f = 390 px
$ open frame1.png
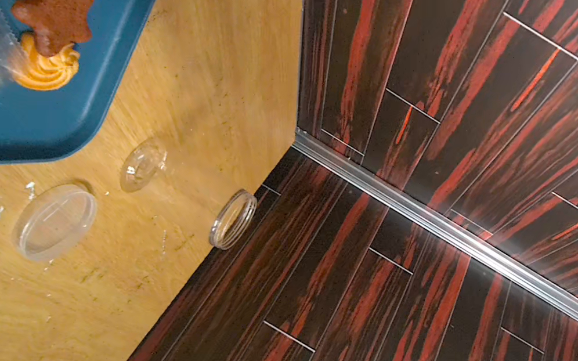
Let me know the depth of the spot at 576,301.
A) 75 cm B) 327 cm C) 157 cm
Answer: A
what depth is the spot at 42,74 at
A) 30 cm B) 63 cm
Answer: A
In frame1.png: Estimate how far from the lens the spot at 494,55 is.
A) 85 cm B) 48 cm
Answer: B
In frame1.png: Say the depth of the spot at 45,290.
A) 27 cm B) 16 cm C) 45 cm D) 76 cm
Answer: C
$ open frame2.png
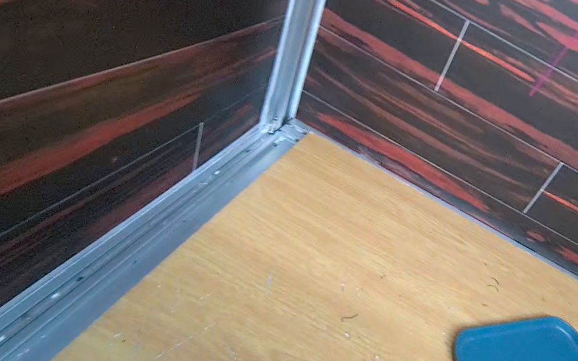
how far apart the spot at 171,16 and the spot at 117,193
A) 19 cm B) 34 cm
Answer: A
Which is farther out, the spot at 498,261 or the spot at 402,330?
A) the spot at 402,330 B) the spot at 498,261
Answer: B
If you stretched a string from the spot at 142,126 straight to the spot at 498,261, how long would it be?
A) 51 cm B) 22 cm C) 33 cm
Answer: A
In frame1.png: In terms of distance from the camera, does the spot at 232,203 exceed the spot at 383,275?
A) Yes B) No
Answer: B
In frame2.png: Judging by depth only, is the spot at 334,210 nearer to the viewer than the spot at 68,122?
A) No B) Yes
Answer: A
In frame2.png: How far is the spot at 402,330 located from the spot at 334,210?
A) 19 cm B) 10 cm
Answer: A
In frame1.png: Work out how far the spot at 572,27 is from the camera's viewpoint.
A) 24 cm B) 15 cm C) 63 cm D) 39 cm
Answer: D
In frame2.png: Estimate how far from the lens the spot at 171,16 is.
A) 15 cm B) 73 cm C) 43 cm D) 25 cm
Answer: C
